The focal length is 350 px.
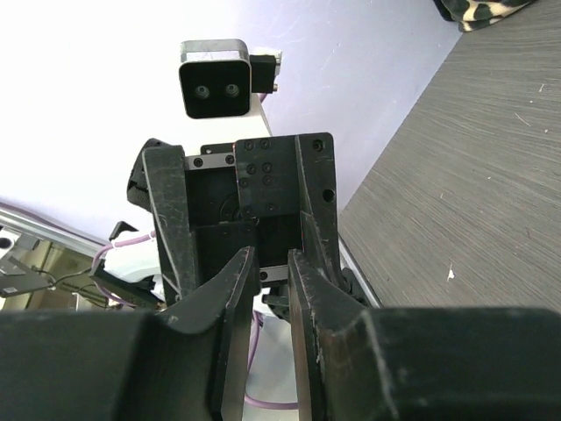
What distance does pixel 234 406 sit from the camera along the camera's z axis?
9.1 cm

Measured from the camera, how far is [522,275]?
0.331 meters

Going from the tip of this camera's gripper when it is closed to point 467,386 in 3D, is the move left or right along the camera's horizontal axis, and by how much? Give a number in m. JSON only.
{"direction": "right", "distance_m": 0.019}

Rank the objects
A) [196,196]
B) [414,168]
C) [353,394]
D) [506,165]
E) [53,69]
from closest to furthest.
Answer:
1. [353,394]
2. [196,196]
3. [506,165]
4. [414,168]
5. [53,69]

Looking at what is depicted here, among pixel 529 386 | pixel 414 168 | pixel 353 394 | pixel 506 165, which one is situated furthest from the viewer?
pixel 414 168

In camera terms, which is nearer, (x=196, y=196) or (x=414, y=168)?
(x=196, y=196)

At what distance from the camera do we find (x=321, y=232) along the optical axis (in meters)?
0.183

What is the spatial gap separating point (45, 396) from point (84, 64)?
0.710 m

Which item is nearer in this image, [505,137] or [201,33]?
[505,137]

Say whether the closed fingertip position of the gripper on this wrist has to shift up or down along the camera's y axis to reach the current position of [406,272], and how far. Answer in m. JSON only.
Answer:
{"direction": "down", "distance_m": 0.062}

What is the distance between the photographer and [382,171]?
2.117 feet

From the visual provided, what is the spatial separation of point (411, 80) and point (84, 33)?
1.967ft

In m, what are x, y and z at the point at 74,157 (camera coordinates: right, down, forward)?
(-0.403, -0.114, 0.683)

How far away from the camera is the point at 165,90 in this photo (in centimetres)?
63.8

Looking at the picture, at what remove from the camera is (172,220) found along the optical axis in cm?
18.2

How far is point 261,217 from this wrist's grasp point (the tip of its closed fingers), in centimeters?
6.8

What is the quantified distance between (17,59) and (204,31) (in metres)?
0.323

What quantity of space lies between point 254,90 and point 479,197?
33.5cm

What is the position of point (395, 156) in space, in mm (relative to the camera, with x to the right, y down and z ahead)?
(219, -106, 627)

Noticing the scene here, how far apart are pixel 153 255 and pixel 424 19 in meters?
0.629

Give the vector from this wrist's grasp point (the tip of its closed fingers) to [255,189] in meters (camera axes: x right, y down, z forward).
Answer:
(-0.010, -0.033, 0.063)

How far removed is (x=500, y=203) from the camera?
1.271ft

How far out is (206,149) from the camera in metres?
0.220

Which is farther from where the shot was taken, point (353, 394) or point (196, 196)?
point (196, 196)

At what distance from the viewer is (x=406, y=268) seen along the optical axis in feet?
1.568

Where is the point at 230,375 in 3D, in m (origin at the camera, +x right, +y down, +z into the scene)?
(-0.011, 0.038, 0.082)

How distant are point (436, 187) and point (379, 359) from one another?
510 millimetres
